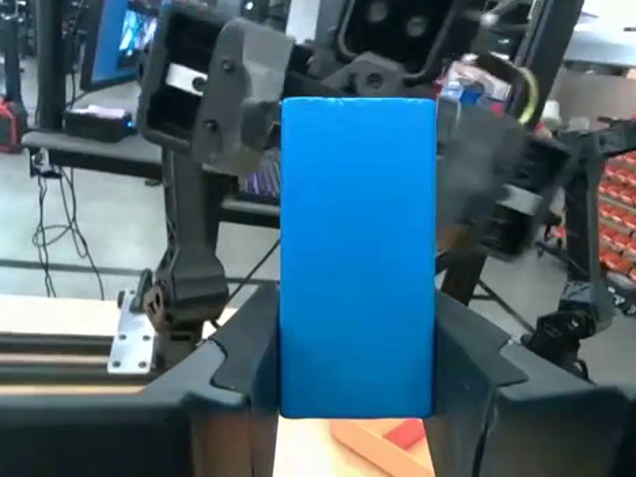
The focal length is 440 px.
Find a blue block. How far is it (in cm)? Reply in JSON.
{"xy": [359, 142], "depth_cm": 8.2}
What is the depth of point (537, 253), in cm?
387.7
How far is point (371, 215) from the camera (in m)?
0.08
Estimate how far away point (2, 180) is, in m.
3.12
